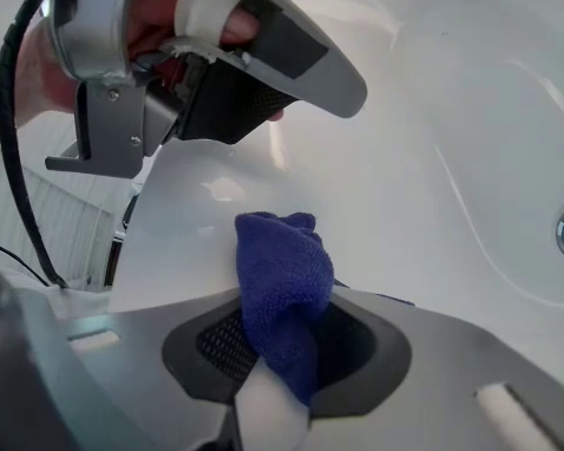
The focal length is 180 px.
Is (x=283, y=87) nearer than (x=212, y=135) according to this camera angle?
Yes

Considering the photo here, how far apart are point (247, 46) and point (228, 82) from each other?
1.49 inches

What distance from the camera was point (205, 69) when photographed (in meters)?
0.074

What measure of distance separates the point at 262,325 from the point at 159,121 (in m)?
0.107

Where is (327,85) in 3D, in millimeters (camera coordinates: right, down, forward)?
(23, -71, 72)

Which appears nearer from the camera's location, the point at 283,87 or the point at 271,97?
the point at 283,87

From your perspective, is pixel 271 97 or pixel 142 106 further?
pixel 271 97

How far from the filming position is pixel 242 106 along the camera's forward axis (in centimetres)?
10.4

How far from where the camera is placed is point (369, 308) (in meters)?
0.075

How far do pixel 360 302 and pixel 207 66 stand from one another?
5.89 inches

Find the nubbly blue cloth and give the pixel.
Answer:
(282, 276)

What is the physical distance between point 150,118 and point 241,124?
6.4 cm

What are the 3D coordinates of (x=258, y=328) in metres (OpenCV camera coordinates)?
(-0.011, 0.047, 0.077)

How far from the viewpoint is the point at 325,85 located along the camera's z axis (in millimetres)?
72

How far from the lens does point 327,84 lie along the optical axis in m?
0.072

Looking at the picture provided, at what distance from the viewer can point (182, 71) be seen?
0.240 ft

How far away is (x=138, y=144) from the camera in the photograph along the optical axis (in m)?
0.071

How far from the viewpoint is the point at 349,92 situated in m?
0.079
